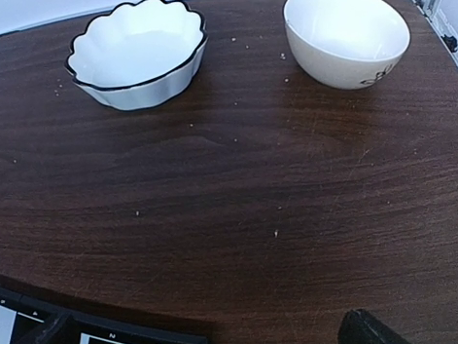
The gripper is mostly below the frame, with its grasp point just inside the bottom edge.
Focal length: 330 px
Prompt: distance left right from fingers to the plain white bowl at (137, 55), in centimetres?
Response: For the plain white bowl at (137, 55): 7 centimetres to the left.

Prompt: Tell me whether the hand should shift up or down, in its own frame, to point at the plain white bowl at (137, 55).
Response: For pointing at the plain white bowl at (137, 55), the required vertical shift in the gripper's own frame is up.

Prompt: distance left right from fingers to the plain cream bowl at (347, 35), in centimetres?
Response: For the plain cream bowl at (347, 35): 14 centimetres to the right.

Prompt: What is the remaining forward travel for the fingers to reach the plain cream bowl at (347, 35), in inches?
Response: About 10 inches, forward only.

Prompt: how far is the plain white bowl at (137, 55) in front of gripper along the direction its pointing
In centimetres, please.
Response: 29 centimetres more.

